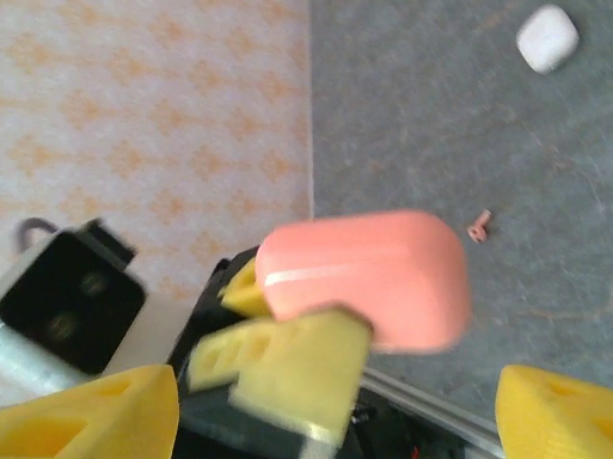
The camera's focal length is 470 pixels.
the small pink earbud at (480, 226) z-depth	454 mm
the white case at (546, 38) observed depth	364 mm
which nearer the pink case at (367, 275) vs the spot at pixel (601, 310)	the pink case at (367, 275)
